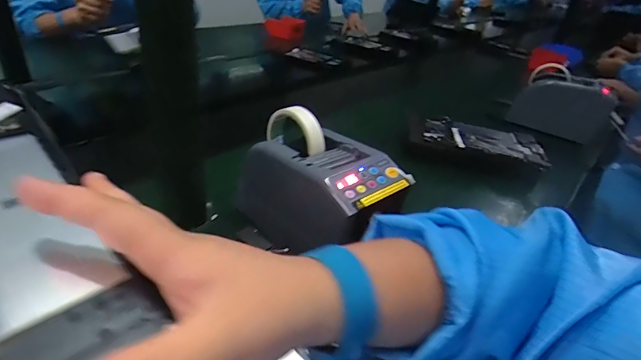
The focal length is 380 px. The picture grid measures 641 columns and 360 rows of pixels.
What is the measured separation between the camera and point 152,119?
54.15 inches

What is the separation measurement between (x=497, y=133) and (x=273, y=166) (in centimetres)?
58.8

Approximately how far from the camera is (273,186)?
45.4cm

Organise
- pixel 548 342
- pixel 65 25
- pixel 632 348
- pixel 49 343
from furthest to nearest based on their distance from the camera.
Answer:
pixel 65 25
pixel 548 342
pixel 632 348
pixel 49 343

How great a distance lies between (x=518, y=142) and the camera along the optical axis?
0.805 meters

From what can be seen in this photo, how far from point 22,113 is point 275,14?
81.47 inches

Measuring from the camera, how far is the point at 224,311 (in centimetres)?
14.5

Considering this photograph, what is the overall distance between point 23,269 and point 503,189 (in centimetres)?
73.2

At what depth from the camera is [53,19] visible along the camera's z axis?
117.2 centimetres

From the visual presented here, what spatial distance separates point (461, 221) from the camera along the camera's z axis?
24.0 cm

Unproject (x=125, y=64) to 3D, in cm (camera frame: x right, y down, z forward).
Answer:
(-66.4, -39.4, 129.3)

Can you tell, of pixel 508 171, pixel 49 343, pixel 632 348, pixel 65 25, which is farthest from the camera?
pixel 65 25

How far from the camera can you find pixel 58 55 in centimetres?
125.0

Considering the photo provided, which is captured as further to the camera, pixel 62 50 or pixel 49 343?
pixel 62 50

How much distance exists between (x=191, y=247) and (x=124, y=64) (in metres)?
1.354

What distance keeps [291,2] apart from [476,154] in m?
1.763

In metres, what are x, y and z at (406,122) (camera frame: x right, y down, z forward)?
(0.176, -0.117, 0.776)

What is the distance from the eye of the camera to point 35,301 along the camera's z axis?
0.511 ft

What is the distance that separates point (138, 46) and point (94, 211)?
4.319 ft

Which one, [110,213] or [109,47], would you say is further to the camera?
[109,47]

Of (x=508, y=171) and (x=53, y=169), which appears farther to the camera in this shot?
(x=508, y=171)

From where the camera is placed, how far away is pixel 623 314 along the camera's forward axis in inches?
8.11

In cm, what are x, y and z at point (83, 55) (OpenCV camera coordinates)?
(-78.9, -41.3, 126.3)
